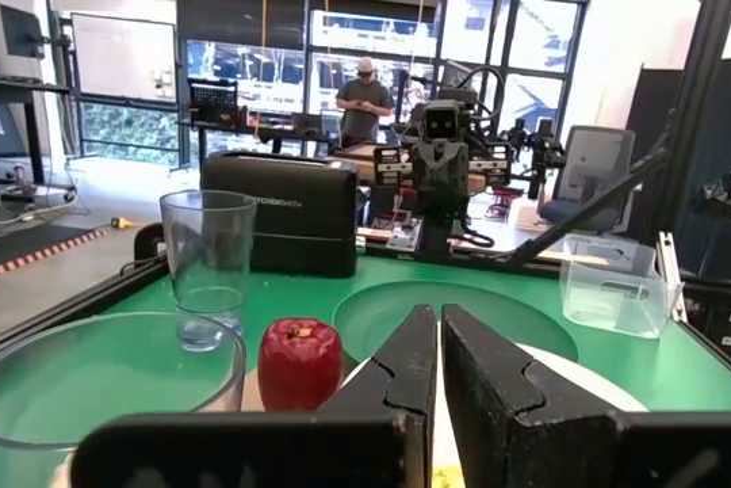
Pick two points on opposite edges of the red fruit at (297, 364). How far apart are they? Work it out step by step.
True size ≈ 6.1 cm
Opposite edges: (259, 364), (341, 364)
Size in pixels = 341 - 259 = 82 px
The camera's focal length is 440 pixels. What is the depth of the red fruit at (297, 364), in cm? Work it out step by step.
Distance from the camera = focal length · true size / size in pixels = 440 · 6.1 / 82 = 32.7 cm
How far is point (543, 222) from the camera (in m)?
3.42
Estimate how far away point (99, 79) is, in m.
4.58
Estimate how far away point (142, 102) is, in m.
4.63
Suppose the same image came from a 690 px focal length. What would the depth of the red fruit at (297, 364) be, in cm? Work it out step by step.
Distance from the camera = focal length · true size / size in pixels = 690 · 6.1 / 82 = 51.3 cm
